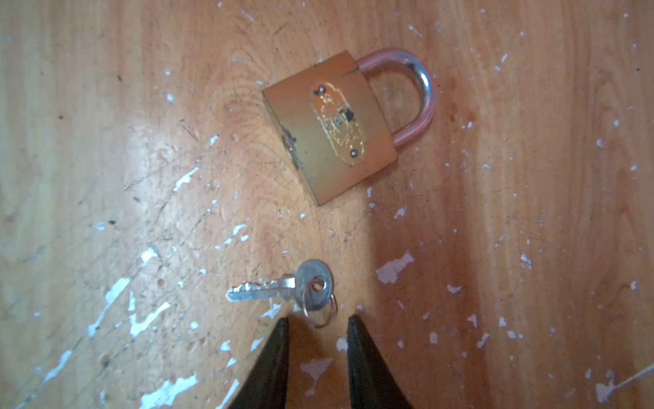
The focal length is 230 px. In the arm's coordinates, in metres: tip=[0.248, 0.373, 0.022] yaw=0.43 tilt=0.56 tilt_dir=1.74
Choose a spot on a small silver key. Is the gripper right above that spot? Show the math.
Small silver key: pixel (269, 288)
Where the gripper would land: (313, 320)
Gap right in the picture ≈ -0.019 m
Gap up in the picture ≈ 0.013 m
Picture right, in the arm's axes = (cos(yaw), sin(yaw)) = (cos(0.43), sin(0.43)) = (0.909, 0.417)
Picture up, in the arm's axes = (-sin(yaw), cos(yaw)) = (-0.417, 0.909)
Move = gap right · picture right + gap up · picture up = -0.019 · (0.909, 0.417) + 0.013 · (-0.417, 0.909) = (-0.023, 0.004) m
Target = tip + move = (0.248, 0.373) + (-0.023, 0.004) = (0.225, 0.377) m
Length of the move = √((-0.023)² + 0.004²) = 0.023 m
Lined up (within 0.02 m)? 0.023 ≥ 0.02, so no
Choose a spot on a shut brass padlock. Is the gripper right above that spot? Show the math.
Shut brass padlock: pixel (330, 127)
Where the gripper would land: (313, 320)
Gap right in the picture ≈ 0.004 m
Gap up in the picture ≈ 0.075 m
Picture right, in the arm's axes = (cos(yaw), sin(yaw)) = (cos(0.43), sin(0.43)) = (0.909, 0.417)
Picture up, in the arm's axes = (-sin(yaw), cos(yaw)) = (-0.417, 0.909)
Move = gap right · picture right + gap up · picture up = 0.004 · (0.909, 0.417) + 0.075 · (-0.417, 0.909) = (-0.028, 0.070) m
Target = tip + move = (0.248, 0.373) + (-0.028, 0.070) = (0.220, 0.443) m
Length of the move = √((-0.028)² + 0.070²) = 0.075 m
Lined up (within 0.02 m)? 0.075 ≥ 0.02, so no
